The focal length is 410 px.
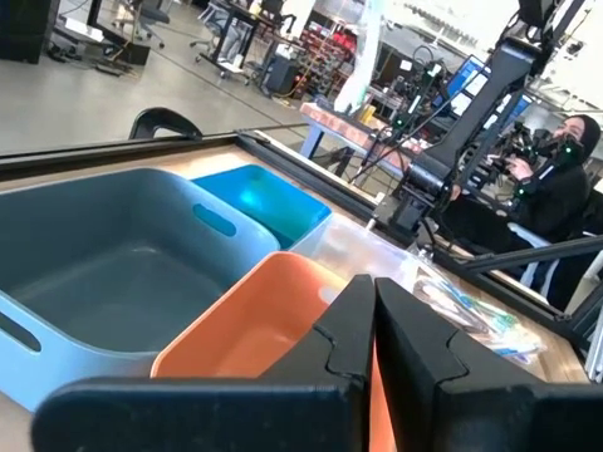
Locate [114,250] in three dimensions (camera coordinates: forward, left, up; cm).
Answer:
(37.4, 16.5, -2.2)

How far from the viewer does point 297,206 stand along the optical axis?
55.4 centimetres

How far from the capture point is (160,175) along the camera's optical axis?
0.380m

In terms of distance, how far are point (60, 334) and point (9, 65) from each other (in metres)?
3.705

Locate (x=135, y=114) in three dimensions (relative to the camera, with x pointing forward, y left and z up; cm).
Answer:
(334.3, 131.4, 88.3)

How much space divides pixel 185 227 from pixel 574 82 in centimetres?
484.3

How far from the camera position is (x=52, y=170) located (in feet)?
1.483

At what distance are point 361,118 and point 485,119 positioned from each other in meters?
1.437

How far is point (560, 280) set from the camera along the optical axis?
1.894m

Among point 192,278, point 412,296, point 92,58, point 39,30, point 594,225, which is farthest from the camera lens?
point 92,58

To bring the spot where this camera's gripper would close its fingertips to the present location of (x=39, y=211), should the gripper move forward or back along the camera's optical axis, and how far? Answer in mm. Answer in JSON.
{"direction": "forward", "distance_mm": 180}

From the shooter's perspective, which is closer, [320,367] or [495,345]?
[320,367]

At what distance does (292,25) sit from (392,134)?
3.461 meters

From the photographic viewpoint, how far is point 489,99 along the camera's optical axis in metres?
0.692

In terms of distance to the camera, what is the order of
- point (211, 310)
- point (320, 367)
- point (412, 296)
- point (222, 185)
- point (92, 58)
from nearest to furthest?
point (320, 367)
point (412, 296)
point (211, 310)
point (222, 185)
point (92, 58)

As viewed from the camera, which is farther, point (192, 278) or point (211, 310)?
point (192, 278)

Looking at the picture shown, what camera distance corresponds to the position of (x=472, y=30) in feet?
12.648

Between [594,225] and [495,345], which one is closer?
[495,345]

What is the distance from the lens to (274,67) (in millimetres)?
4858

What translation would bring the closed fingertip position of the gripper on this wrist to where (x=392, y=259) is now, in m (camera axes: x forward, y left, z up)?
(0.420, -0.101, -0.024)

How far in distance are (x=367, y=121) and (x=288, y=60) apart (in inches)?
118.99

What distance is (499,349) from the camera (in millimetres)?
522

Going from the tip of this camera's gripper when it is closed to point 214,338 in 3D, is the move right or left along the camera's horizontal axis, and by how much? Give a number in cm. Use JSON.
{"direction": "left", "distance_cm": 7.6}

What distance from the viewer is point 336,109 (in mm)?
1991

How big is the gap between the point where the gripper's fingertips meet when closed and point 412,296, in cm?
2.1

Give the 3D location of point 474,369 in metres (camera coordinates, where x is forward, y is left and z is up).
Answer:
(0.058, -0.025, -0.021)
